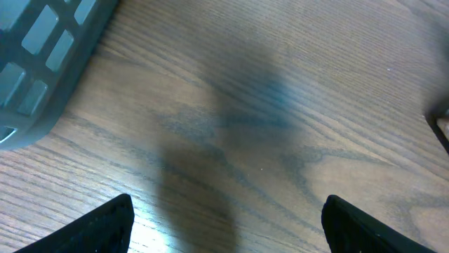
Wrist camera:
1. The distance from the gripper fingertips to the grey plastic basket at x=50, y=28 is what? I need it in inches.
about 5.6 in
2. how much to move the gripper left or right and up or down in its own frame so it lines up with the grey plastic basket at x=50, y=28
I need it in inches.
4.0 in left / 2.6 in up
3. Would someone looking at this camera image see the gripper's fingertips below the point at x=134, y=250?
no
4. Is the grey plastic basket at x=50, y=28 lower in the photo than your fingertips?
no
